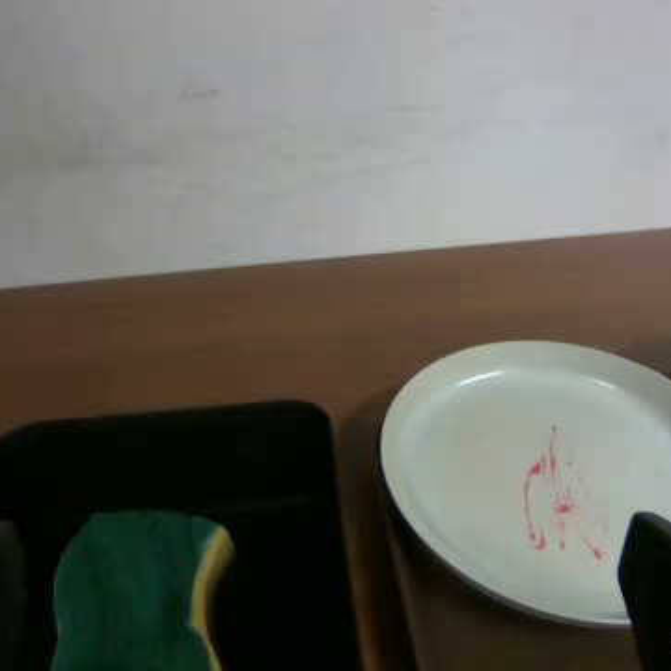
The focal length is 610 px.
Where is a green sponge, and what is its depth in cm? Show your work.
Pixel: (146, 560)
Opposite edges: (54, 590), (213, 590)
Size in the image = 213 - 54 = 159 px
True size ≈ 7.2 cm
Depth = focal length · true size / size in the image = 610 · 7.2 / 159 = 27.6 cm
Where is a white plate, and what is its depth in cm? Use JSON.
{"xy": [539, 422], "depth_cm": 36.3}
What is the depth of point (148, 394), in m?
0.441
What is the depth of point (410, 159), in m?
0.599
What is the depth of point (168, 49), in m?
0.527
